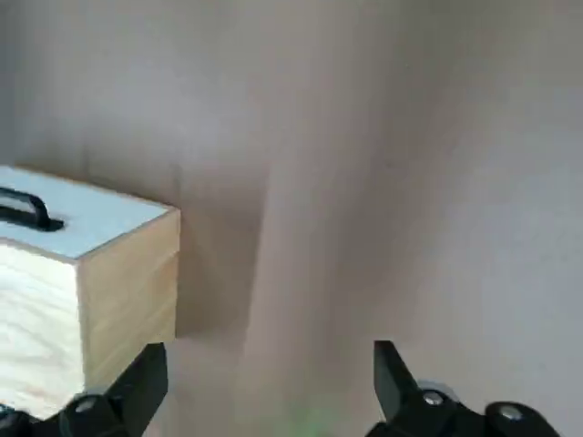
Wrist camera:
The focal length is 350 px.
Left or right of the gripper: the dark handle located at (x=37, y=220)?
Answer:
From the hand's current position, the dark handle located at (x=37, y=220) is to the left.
Compute the distance along the gripper's forward axis from the finger tips to the dark handle located at (x=37, y=220).
Answer:
The approach depth from the fingertips to the dark handle located at (x=37, y=220) is about 10.5 inches.
